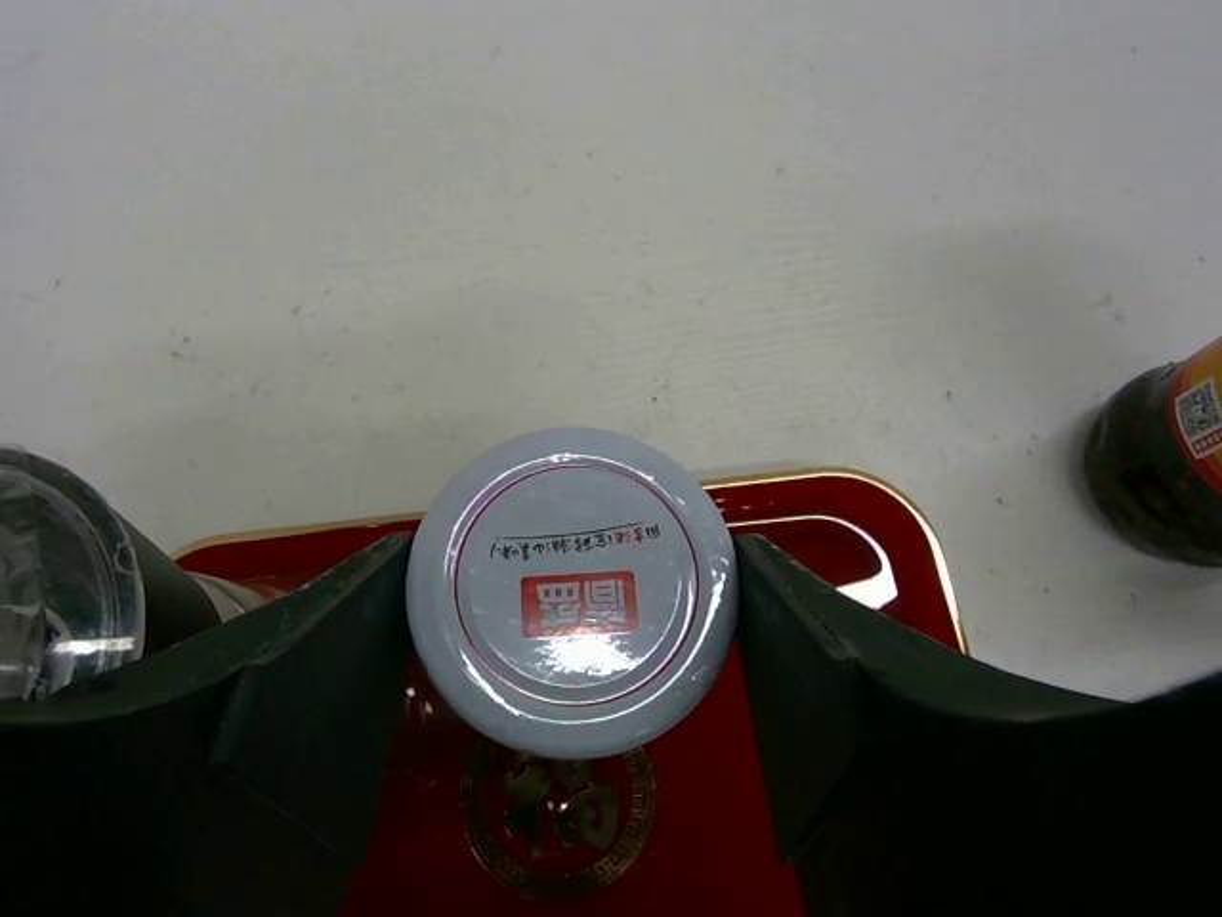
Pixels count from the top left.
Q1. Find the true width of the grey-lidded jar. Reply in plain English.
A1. The true width of the grey-lidded jar is 5.9 cm.

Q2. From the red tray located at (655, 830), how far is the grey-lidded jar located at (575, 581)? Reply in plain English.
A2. The actual distance between the red tray located at (655, 830) and the grey-lidded jar located at (575, 581) is close to 11.5 cm.

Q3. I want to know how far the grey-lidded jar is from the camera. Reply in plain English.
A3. Seen from the camera, the grey-lidded jar lies at a depth of 13.2 cm.

